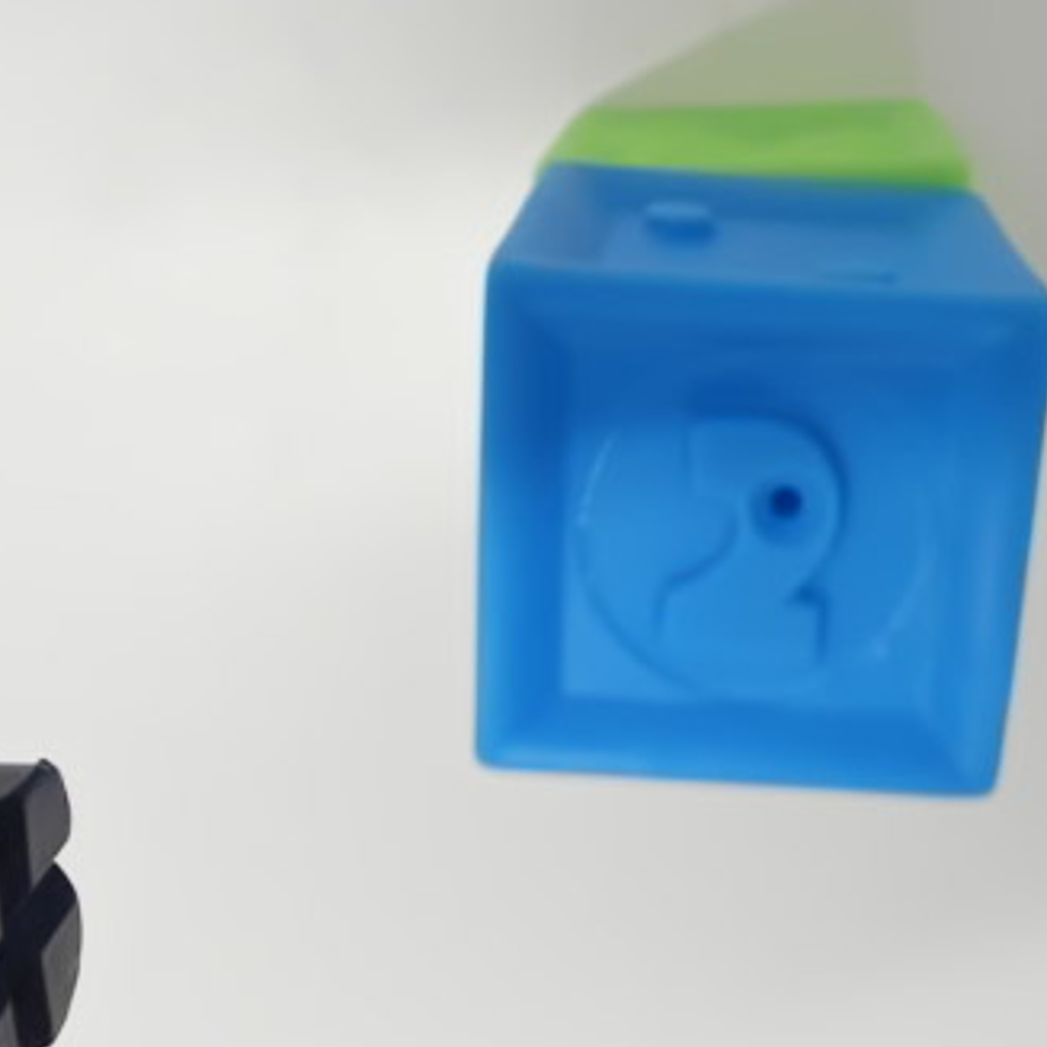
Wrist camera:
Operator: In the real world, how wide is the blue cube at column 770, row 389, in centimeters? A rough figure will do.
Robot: 5 cm
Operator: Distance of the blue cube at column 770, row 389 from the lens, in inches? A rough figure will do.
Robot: 6 in
